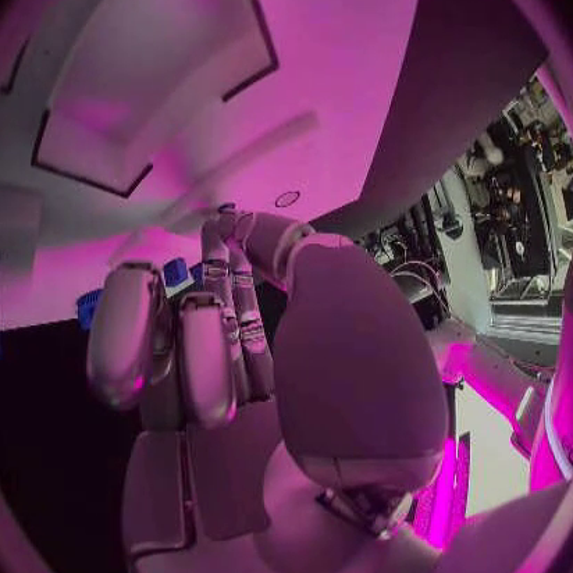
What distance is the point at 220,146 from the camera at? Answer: Approx. 3.1in.
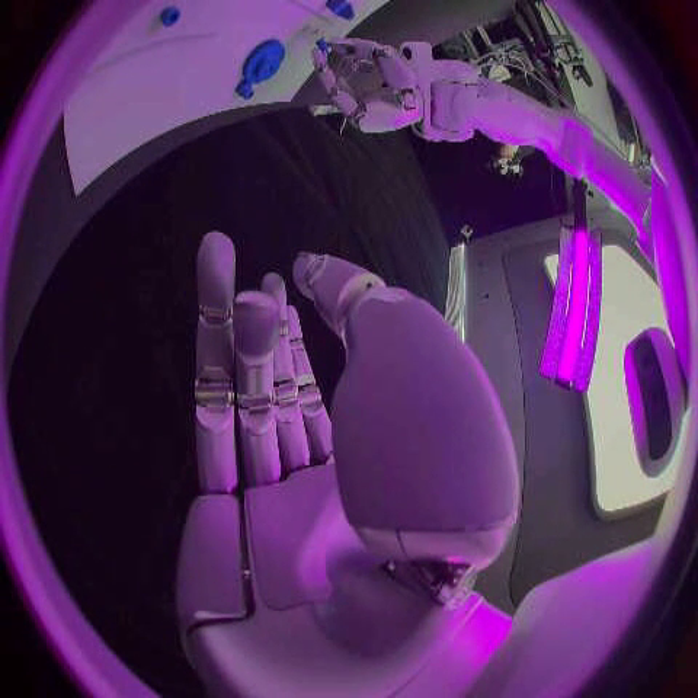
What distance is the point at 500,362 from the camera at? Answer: Approx. 54.2in.
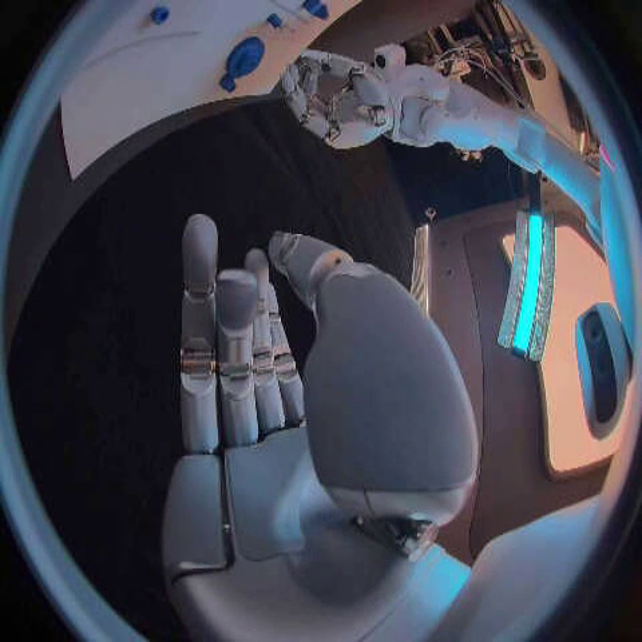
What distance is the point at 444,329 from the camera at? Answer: Approx. 59.7in.
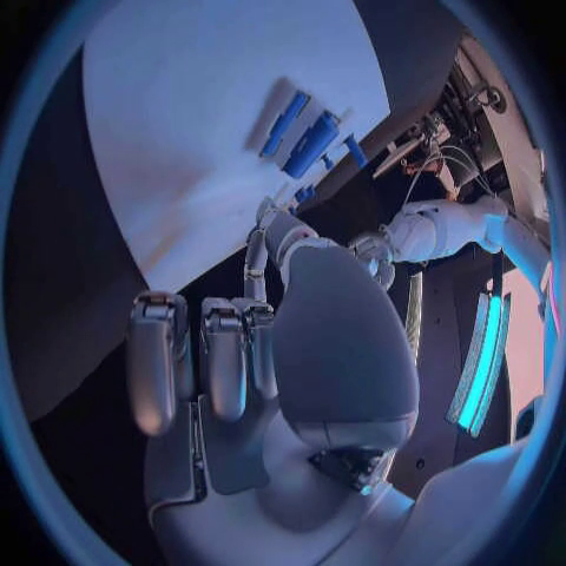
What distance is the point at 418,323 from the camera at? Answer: Approx. 65.2in.
